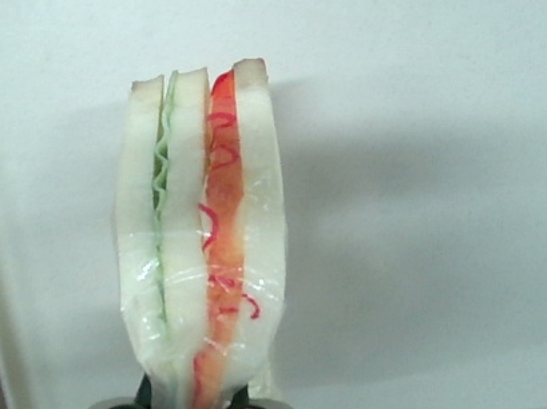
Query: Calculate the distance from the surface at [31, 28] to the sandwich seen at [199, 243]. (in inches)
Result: About 5.8 inches
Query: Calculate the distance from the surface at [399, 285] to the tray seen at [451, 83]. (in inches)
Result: About 3.8 inches
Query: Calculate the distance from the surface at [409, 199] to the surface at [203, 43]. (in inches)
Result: About 4.6 inches
